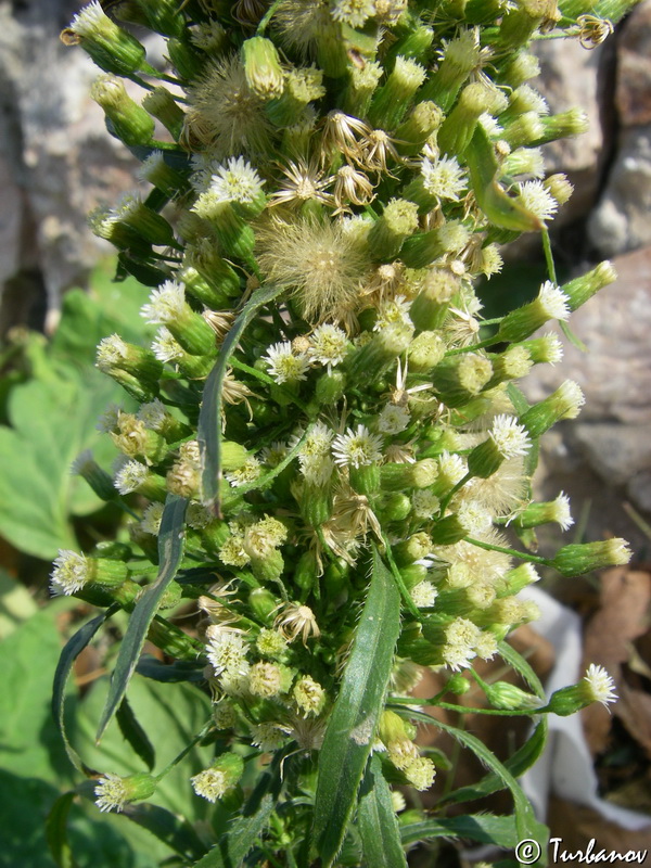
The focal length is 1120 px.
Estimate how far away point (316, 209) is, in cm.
8.7
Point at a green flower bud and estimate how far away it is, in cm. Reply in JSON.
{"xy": [591, 557], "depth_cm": 9.6}
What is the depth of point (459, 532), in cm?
9.1
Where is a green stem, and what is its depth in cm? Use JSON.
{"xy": [510, 552], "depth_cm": 9.4}
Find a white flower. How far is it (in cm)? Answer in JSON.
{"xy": [237, 182], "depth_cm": 8.5}
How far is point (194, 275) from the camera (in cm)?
9.0
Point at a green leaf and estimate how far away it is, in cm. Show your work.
Position in the image: (147, 605)
Edge pixels: (99, 738), (183, 499)
Span in pixels = sqrt((183 - 99)^2 + (738 - 499)^2) = 253 px
Real span ≈ 1.9 cm
Distance = focal length * real span / span in pixels = 1120 * 1.9 / 253 = 8.4 cm
